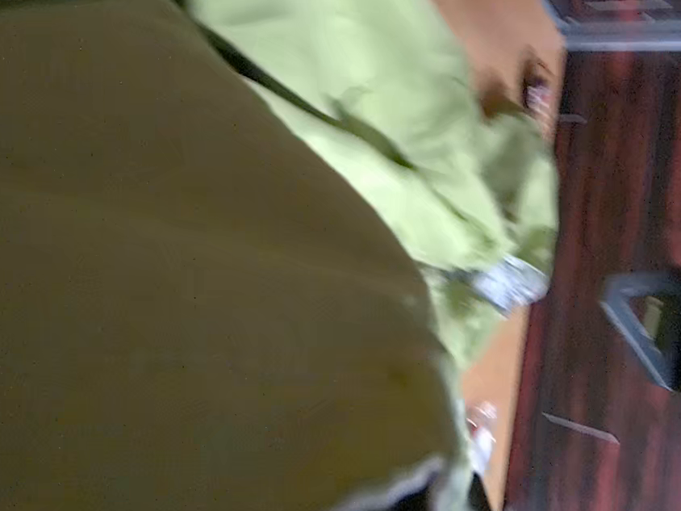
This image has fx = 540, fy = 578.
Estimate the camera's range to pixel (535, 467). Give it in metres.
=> 0.841 metres
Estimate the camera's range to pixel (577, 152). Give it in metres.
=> 0.817 metres
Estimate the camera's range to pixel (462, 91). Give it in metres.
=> 0.357 metres
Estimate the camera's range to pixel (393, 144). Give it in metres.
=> 0.365 metres
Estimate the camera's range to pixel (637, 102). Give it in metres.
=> 0.764 metres
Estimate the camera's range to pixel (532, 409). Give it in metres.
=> 0.846 metres
